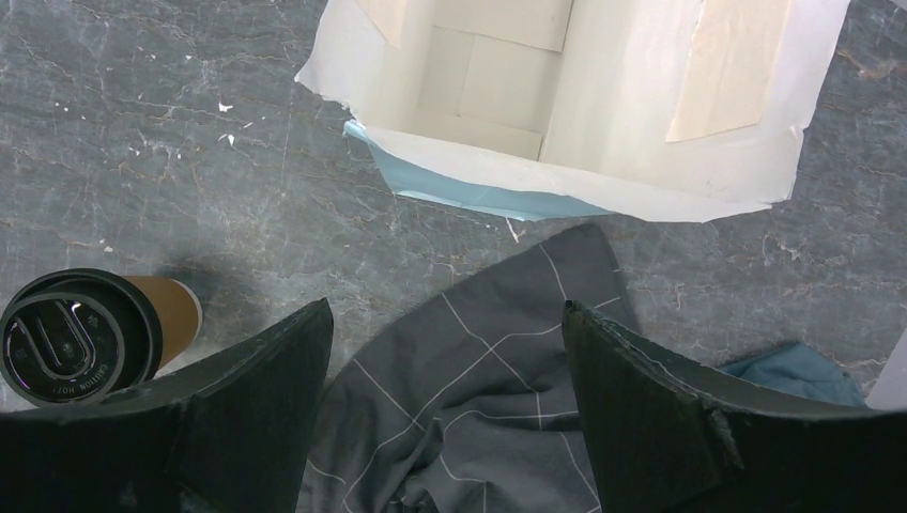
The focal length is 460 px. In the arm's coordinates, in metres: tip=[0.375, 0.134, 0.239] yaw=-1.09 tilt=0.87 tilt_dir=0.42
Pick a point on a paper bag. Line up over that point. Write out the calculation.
Paper bag: at (542, 109)
Going straight down, the gripper lands at: (429, 274)
Error right in the image: about 0.092 m
Error up in the image: about 0.133 m
Image right, in the arm's axes = (cos(yaw), sin(yaw)) = (cos(-1.09), sin(-1.09)) = (0.462, -0.887)
Image up, in the arm's axes = (-sin(yaw), cos(yaw)) = (0.887, 0.462)
Move = error right * image right + error up * image up = 0.092 * (0.462, -0.887) + 0.133 * (0.887, 0.462) = (0.160, -0.020) m
New position = tip + move = (0.375, 0.134) + (0.160, -0.020) = (0.535, 0.114) m
Distance to move = sqrt(0.160^2 + (-0.020)^2) = 0.161 m
Lined up to begin with (within 0.02 m)? 0.161 >= 0.02, so no
